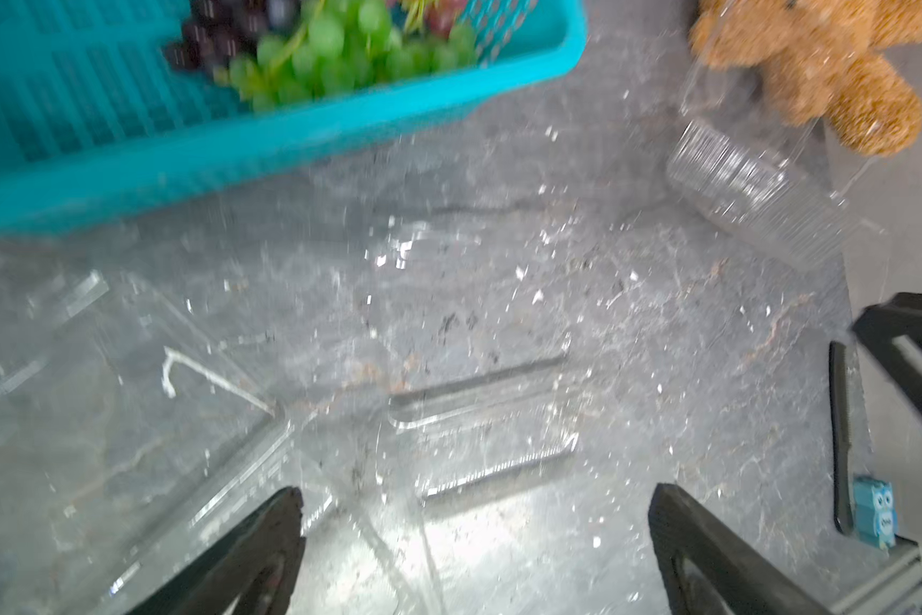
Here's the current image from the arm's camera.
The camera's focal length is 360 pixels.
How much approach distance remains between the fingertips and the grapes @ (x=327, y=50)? 0.182 m
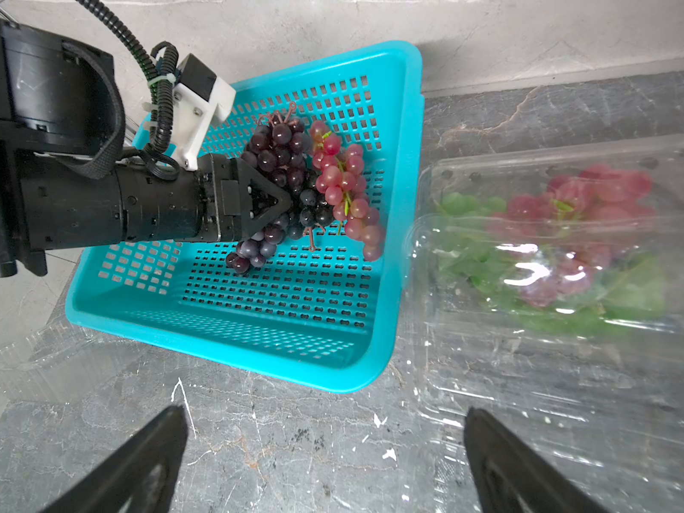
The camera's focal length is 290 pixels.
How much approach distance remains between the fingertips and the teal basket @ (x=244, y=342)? 0.106 m
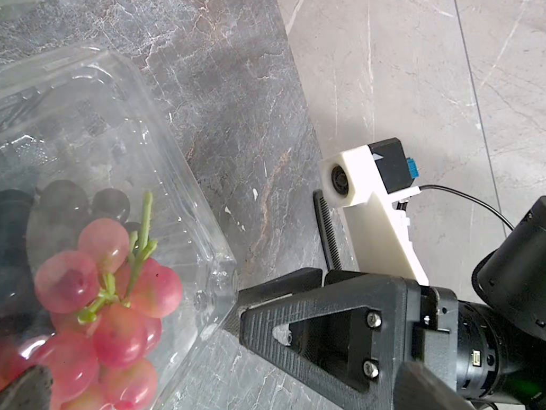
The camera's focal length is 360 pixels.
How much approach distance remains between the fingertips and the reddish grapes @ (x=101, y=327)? 0.040 m
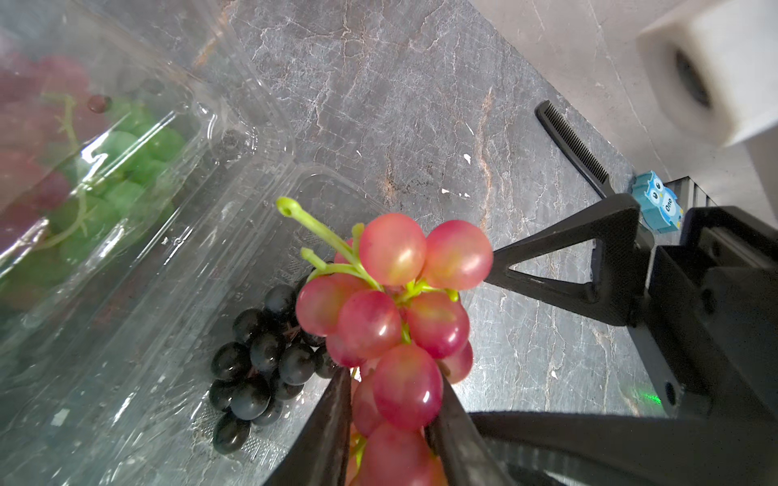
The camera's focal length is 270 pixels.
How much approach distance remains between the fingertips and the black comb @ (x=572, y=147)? 0.278 m
